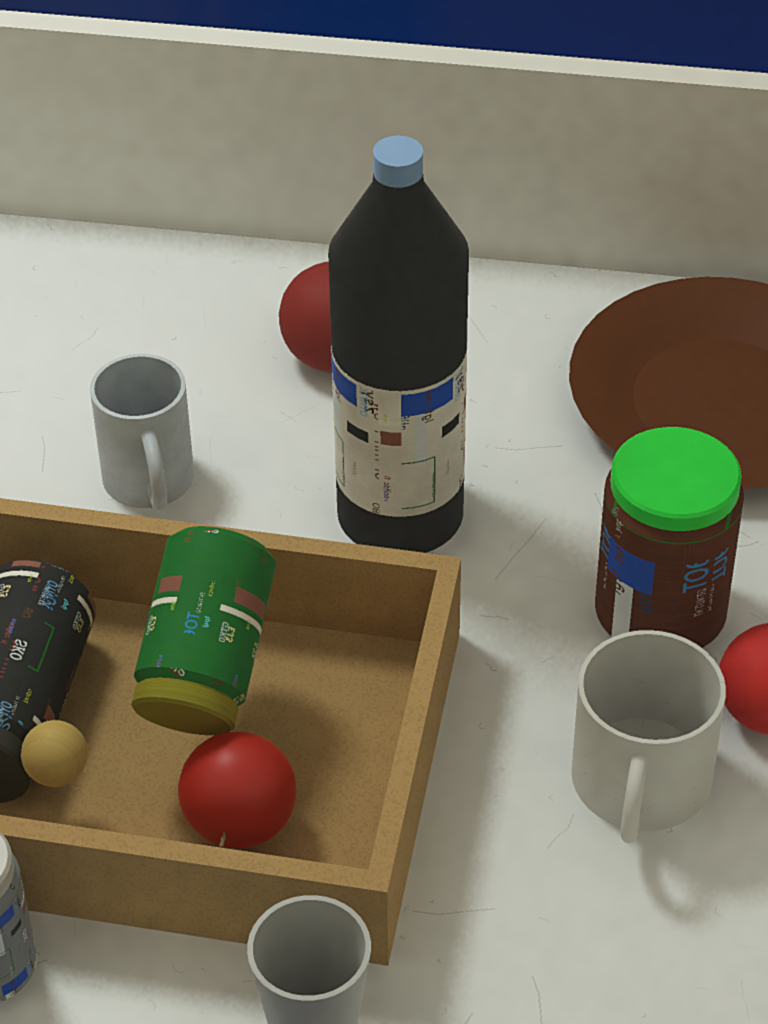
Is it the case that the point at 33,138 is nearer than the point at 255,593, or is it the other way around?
the point at 255,593

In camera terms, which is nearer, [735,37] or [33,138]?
[33,138]

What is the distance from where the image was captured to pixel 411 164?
1.39m

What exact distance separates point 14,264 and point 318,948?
70.5cm

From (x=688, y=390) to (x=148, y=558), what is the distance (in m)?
0.43

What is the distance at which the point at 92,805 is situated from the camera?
57.03 inches

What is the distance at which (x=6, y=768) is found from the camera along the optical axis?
1.41m

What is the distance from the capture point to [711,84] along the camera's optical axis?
166.6 cm

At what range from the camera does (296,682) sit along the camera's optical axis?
151.5 cm

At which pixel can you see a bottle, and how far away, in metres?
[399, 359], 1.464 metres

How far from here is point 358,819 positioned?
1.44 metres

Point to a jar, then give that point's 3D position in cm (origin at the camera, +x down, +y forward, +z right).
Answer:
(203, 630), at (7.1, 139.3, -10.8)

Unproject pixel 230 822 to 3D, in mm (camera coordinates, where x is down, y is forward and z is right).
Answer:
(184, 1382, -91)

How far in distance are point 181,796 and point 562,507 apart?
1.237ft

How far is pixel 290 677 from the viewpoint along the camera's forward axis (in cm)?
151.8

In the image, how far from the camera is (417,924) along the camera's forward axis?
1389 mm

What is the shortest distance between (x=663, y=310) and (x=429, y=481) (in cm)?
29.6

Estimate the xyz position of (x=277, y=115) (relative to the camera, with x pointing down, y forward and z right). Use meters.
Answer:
(-0.296, 1.744, -0.079)

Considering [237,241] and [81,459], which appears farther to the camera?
[237,241]
